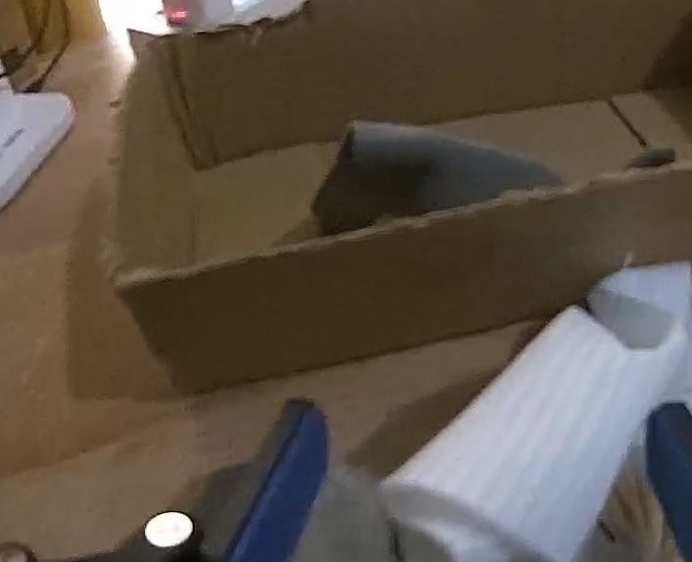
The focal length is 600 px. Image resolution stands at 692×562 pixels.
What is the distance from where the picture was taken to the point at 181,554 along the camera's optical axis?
0.07 meters

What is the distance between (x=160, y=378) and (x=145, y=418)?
1.6 centimetres

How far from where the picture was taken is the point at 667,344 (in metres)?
0.11

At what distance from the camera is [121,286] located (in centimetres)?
13.7

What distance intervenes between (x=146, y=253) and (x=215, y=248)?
5.7 cm

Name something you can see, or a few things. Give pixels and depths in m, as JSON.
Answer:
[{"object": "rolled white paper towel", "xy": [536, 463], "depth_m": 0.095}, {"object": "open cardboard box", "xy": [448, 277], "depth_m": 0.157}]

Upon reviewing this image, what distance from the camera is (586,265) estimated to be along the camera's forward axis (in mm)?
166

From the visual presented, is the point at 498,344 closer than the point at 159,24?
Yes

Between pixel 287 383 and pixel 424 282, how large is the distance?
0.06 meters

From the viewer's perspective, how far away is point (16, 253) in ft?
0.84

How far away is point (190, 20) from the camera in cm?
32.1

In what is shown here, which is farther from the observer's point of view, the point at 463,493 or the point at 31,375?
the point at 31,375

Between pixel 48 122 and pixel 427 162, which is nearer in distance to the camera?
pixel 427 162

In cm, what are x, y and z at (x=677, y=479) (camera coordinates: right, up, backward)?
(5.2, -3.3, -8.3)

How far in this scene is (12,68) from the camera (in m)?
0.37

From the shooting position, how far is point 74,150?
30.4cm

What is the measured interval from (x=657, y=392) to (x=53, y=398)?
196 millimetres

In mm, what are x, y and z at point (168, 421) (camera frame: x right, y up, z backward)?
(-60, -45, -189)
